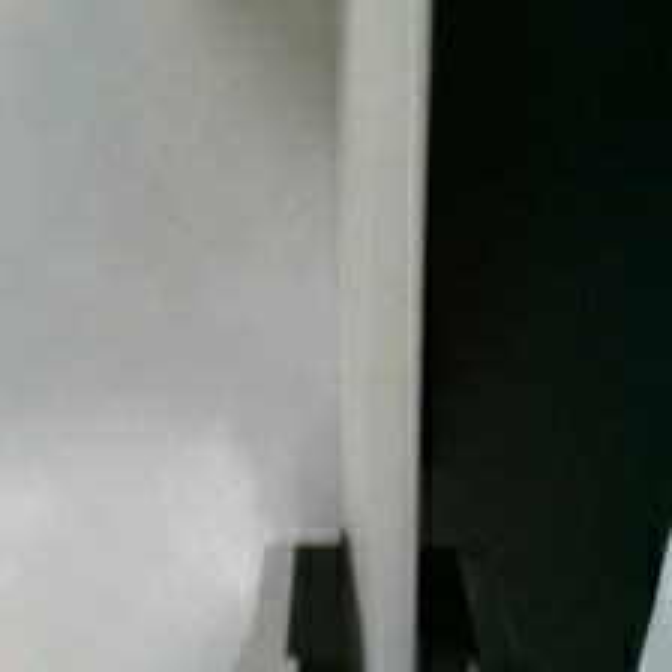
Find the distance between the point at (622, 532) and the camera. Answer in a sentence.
It's about 11.3 cm away.
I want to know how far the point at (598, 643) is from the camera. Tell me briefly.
Roughly 12.0 cm.
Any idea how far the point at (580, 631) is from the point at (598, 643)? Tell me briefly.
Estimated: 0.6 cm.
